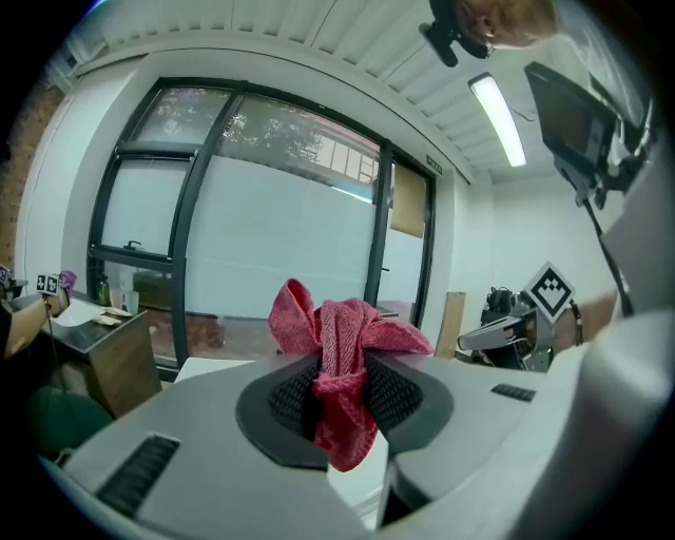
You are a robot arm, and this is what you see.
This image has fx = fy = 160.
> please estimate depth for the spot at pixel x=287, y=312
Report lengths in metres.
0.103
> the spot at pixel x=448, y=372 or the spot at pixel x=262, y=253 nearer to camera
spot at pixel x=448, y=372
> Could you tell me how far apart the spot at pixel x=215, y=272 and the spot at pixel x=448, y=372 really are, in metres?
1.317
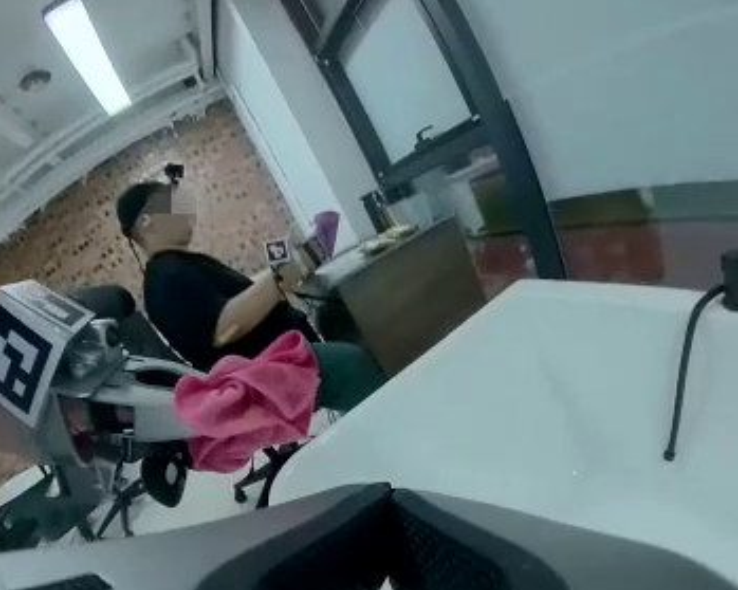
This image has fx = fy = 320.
> please estimate depth for the spot at pixel x=415, y=151
Report lengths in metres.
1.490
> the spot at pixel x=369, y=159 or the spot at pixel x=652, y=421 nearer to camera
spot at pixel x=652, y=421
> Could you tell me how far apart the spot at pixel x=652, y=421 and the spot at pixel x=369, y=159 really are, in metres?
1.824
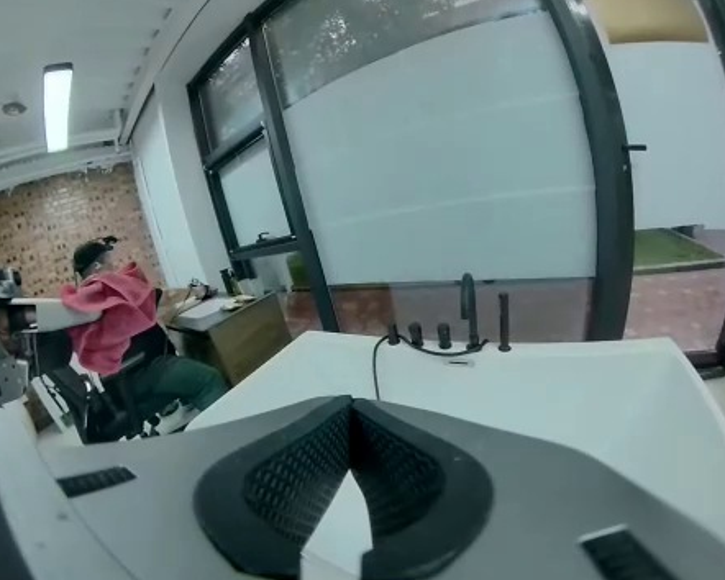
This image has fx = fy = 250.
> please estimate depth for the spot at pixel x=307, y=372
Report lengths in metres.
1.074
> the spot at pixel x=177, y=223 or the spot at pixel x=486, y=251 nearer to camera
spot at pixel x=486, y=251
> Could you tell me how far apart the spot at pixel x=307, y=372 and the spot at pixel x=177, y=223 really are, in metres?
1.843
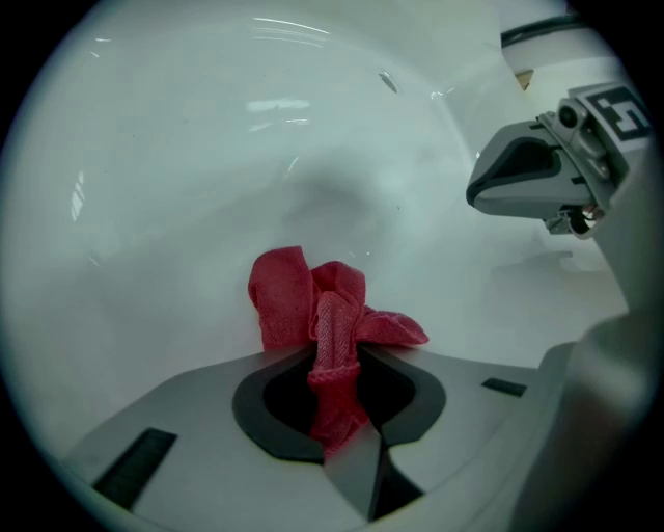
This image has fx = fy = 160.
> please estimate depth for the spot at pixel x=356, y=347
Report lengths in metres.
0.086
> the spot at pixel x=389, y=373 or the spot at pixel x=353, y=339 nearer to camera
spot at pixel x=389, y=373
> Could you tell me how far apart the spot at pixel x=356, y=347 and the spot at pixel x=350, y=343 really are, in metres?
0.005
